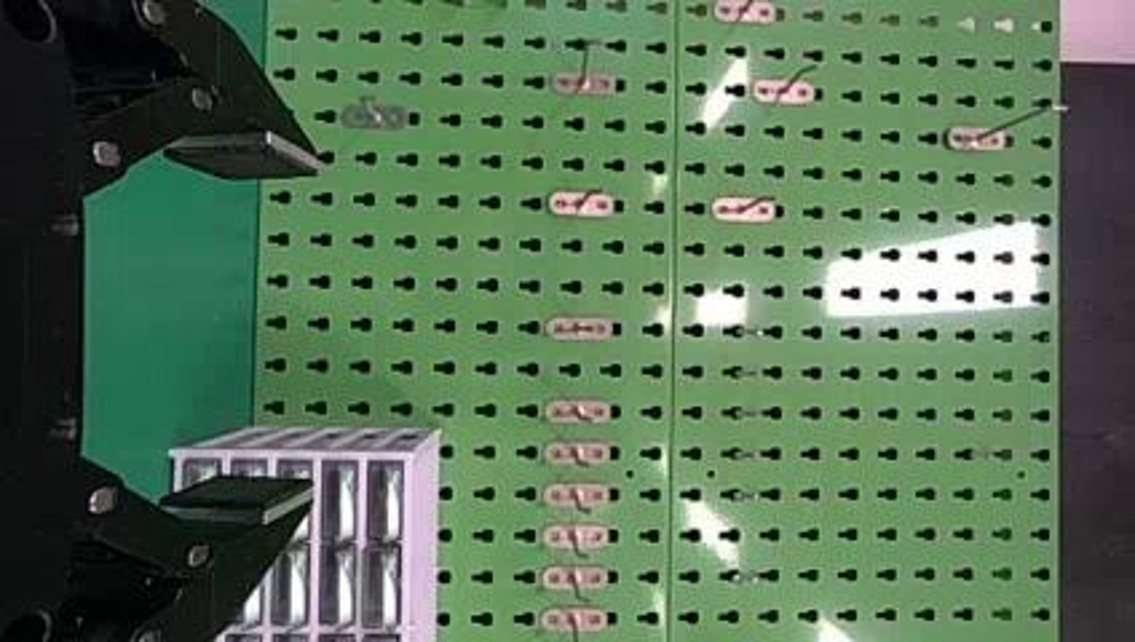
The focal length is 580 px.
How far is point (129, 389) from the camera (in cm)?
46.0
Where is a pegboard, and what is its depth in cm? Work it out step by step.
Pixel: (820, 373)
Endpoints: (263, 321), (1053, 321)
Size in pixels = 1053 - 263 = 790 px
Real size ≈ 85.0 cm
Distance = focal length · real size / size in pixels = 580 · 85.0 / 790 = 62.4 cm
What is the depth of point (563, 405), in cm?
60.3
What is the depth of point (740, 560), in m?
0.609
